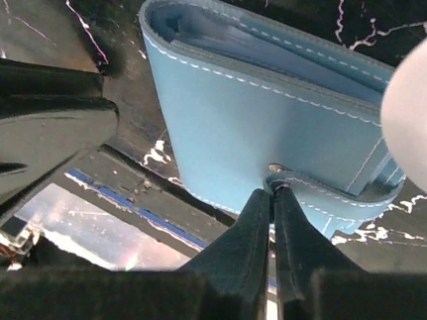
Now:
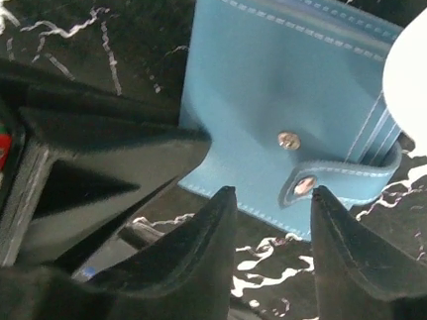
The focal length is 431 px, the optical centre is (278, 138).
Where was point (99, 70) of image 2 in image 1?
[76, 35]
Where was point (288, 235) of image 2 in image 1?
hidden
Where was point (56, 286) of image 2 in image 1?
on the gripper
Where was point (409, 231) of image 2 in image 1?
out of view
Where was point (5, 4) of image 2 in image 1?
out of view
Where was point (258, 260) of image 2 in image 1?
hidden
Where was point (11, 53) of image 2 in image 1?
out of view
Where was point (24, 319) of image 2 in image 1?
on the gripper
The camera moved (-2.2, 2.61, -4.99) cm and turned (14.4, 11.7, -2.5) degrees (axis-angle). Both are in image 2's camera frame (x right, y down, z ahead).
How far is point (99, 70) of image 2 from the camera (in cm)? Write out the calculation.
Match in image 1: (76, 35)
Lens distortion: small
With the camera's turn undone = (76, 35) rotated by (-14.4, -11.7, 2.5) degrees = (-33, 128)
Shift in x = -33 - 99 = -132 px
Pixels from centre = -33 - 278 = -311 px
Depth = (focal length * move right - pixels from centre * move ahead) / shift = (431 * (-2.2) - (-311) * (-4.99)) / (-132) = (-948.2 - 1551.89) / (-132) = -2500.09 / (-132) = 18.9 cm
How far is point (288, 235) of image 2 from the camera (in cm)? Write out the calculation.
Match in image 1: hidden, so can't triangulate
Depth by eye ≈ 22.4 cm
